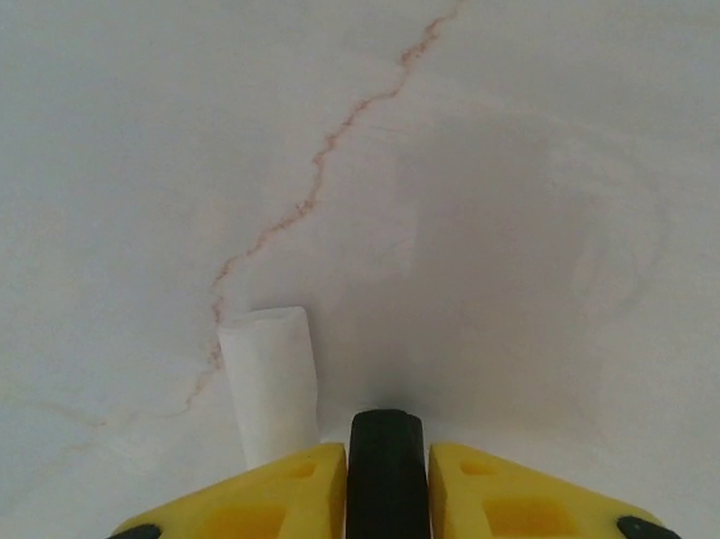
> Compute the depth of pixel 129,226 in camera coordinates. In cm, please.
10.8
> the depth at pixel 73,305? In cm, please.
11.4
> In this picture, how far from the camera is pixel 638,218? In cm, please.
8.9
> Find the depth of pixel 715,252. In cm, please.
8.7
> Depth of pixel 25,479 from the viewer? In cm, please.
12.5
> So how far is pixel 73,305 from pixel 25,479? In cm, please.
4.8
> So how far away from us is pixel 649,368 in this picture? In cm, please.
9.2
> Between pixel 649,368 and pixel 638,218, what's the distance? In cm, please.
2.8
